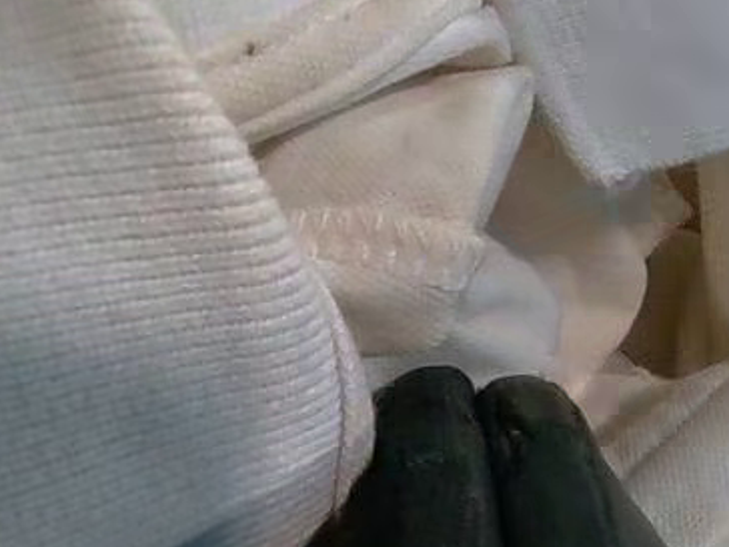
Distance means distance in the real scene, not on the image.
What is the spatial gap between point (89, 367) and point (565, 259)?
0.299 ft

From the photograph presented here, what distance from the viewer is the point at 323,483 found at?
68mm

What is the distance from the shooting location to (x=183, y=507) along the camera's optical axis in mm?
62

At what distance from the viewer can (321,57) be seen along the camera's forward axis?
0.082 meters

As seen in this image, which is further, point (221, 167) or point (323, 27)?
point (323, 27)

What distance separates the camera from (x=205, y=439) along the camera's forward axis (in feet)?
0.203

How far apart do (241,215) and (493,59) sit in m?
0.041

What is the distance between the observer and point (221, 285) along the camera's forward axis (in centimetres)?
6.2

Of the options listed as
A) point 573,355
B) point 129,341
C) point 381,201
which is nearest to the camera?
point 129,341

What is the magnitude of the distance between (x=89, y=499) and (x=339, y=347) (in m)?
0.023

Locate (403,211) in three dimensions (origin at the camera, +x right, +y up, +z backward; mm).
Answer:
(4, 6, -83)

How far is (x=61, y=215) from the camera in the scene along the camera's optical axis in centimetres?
5.9

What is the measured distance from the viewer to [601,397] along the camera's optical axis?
12.0 centimetres

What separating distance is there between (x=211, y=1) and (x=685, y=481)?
0.077 m

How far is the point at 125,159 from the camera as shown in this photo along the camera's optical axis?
2.38 inches

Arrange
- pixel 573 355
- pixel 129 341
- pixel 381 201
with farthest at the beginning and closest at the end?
pixel 573 355 → pixel 381 201 → pixel 129 341

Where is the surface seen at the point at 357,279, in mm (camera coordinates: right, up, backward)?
(-1, -1, -78)

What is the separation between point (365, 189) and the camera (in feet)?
0.277

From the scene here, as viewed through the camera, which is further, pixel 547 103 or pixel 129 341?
pixel 547 103

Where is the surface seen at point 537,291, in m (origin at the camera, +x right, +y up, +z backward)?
(0.023, -0.003, -0.108)

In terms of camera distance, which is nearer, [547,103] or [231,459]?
[231,459]

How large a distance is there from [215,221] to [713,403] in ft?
0.248
